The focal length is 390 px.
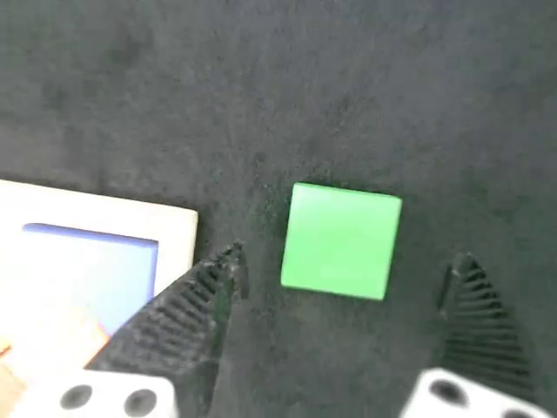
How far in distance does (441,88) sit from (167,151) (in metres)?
0.10

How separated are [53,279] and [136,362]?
75 millimetres

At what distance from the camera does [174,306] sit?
9.8 centimetres

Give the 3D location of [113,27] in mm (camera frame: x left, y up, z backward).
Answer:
(52, 57, -129)

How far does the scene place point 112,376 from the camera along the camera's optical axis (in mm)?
76

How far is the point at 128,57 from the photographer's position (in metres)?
0.13

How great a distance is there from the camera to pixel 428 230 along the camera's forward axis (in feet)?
0.47

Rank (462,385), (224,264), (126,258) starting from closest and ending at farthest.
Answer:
1. (462,385)
2. (224,264)
3. (126,258)

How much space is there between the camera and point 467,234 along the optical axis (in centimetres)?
14.4

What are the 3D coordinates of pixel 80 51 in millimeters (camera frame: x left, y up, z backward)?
(63, 50, -130)

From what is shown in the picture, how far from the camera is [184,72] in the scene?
0.13 metres

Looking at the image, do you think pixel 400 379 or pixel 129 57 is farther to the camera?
pixel 400 379

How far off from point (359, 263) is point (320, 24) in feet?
0.26

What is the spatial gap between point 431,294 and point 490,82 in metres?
0.08

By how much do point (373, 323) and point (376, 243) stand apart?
39 millimetres

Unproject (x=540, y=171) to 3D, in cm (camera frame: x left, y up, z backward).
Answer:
(-9.5, 1.1, -14.1)

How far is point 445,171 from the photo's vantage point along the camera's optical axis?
0.459 feet

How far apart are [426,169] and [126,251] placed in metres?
0.11

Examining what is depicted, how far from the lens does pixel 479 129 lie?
138 mm

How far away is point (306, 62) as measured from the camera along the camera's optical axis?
0.13 m

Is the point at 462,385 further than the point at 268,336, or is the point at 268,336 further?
the point at 268,336

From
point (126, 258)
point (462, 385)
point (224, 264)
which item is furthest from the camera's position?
point (126, 258)
